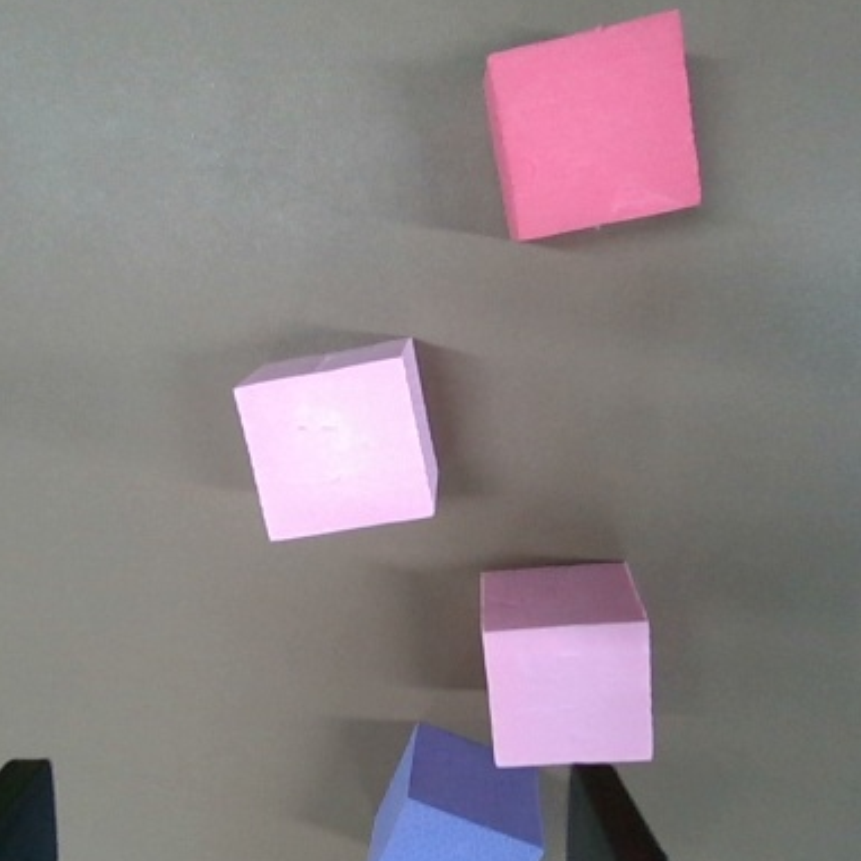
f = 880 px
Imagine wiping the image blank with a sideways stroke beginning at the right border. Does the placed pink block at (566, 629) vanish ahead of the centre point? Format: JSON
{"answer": "yes"}
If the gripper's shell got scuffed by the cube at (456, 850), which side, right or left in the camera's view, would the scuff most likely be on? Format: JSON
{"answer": "right"}
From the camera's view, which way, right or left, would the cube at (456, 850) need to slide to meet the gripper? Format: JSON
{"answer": "left"}
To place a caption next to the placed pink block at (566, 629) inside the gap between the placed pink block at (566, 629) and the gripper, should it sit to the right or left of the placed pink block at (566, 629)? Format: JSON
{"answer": "left"}
